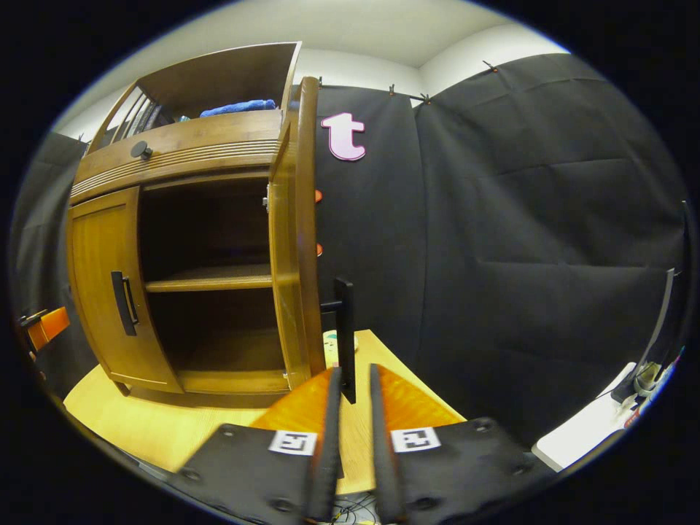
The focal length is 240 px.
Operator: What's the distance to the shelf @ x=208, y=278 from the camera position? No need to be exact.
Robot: Approximately 0.46 metres.
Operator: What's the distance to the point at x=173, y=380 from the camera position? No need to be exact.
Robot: Approximately 0.37 metres.
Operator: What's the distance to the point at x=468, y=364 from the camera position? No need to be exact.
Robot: Approximately 0.85 metres.
